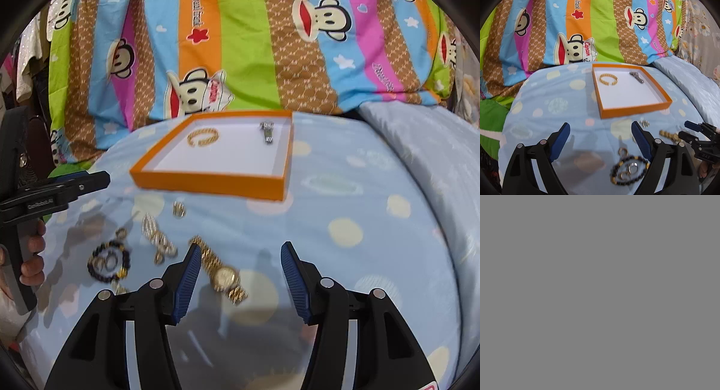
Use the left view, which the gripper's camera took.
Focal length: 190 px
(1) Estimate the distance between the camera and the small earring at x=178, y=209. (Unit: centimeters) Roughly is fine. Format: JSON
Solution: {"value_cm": 20}
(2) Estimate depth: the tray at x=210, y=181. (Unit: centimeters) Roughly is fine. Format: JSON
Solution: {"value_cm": 20}
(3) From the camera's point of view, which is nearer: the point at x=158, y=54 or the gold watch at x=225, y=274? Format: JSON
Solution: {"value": "gold watch at x=225, y=274"}
